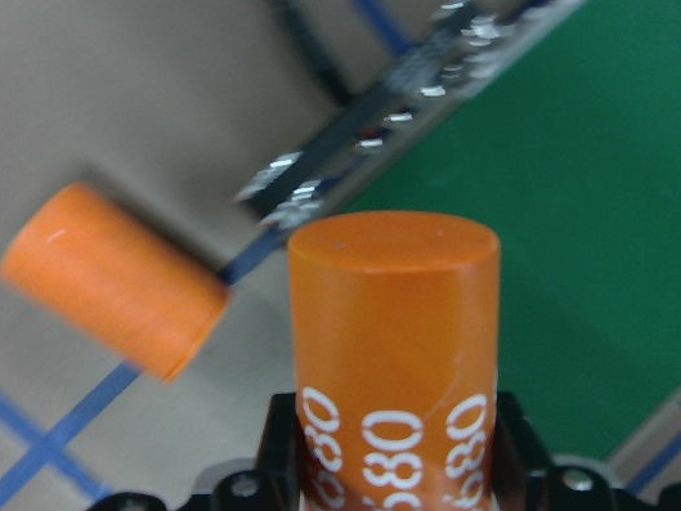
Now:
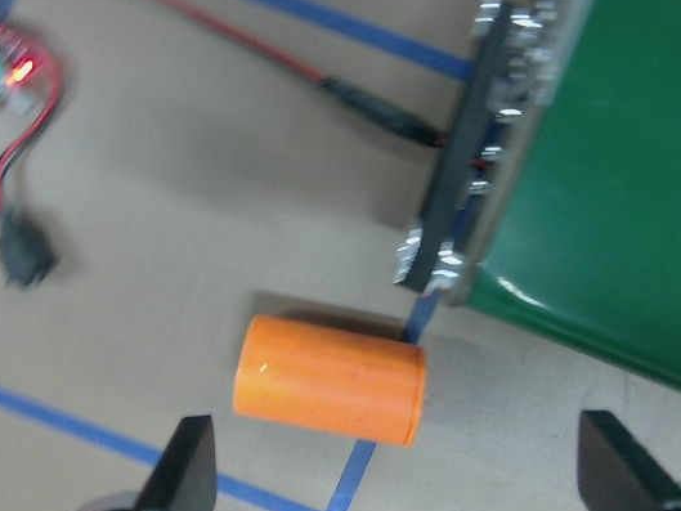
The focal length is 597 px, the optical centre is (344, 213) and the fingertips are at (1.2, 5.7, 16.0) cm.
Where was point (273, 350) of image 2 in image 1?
[74, 225]
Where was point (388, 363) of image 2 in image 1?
[189, 289]
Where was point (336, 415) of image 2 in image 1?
[109, 319]
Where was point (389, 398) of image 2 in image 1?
[171, 324]
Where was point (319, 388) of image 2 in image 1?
[104, 284]
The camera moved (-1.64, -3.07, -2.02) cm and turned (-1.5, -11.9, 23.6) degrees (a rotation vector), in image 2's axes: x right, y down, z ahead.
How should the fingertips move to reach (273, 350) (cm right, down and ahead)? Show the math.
Same point in image 1: (74, 225)
Lens distortion: small
Corrected for the turn = (74, 225) rotated by (1.5, 11.9, -23.6) degrees = (231, 285)
Shift in y = 285 - 350 = -65 px
Pixels from centre = 285 - 213 = 72 px
Depth = (focal length · move down - pixels from centre · move ahead) / shift = (597 · (-3.07) - 72 · (-2.02)) / (-65) = (-1832.79 - (-145.44)) / (-65) = -1687.35 / (-65) = 26.0 cm
Right of the camera = (x - centre x) · depth / focal length = (273 - 344) · 26.0 / 597 = -3.1 cm
Down from the camera = (y - centre y) · depth / focal length = (350 - 213) · 26.0 / 597 = 6.0 cm
Offset = (right, down, depth) - fingertips = (-3.1, 6.0, 26.0) - (1.2, 5.7, 16.0) = (-4.3, 0.3, 10.0) cm
Between the fingers? no
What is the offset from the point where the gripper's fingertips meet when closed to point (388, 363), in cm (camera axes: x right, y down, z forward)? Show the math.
Same point in image 1: (189, 289)
Lens distortion: small
Corrected for the turn = (189, 289) rotated by (1.5, 11.9, -23.6) degrees = (352, 301)
Shift in y = 301 - 363 = -62 px
Pixels from centre = 301 - 213 = 88 px
Depth = (focal length · move down - pixels from centre · move ahead) / shift = (597 · (-3.07) - 88 · (-2.02)) / (-62) = (-1832.79 - (-177.76)) / (-62) = -1655.03 / (-62) = 26.7 cm
Right of the camera = (x - centre x) · depth / focal length = (388 - 344) · 26.7 / 597 = 2.0 cm
Down from the camera = (y - centre y) · depth / focal length = (363 - 213) · 26.7 / 597 = 6.7 cm
Offset = (right, down, depth) - fingertips = (2.0, 6.7, 26.7) - (1.2, 5.7, 16.0) = (0.8, 1.0, 10.7) cm
Between the fingers? no
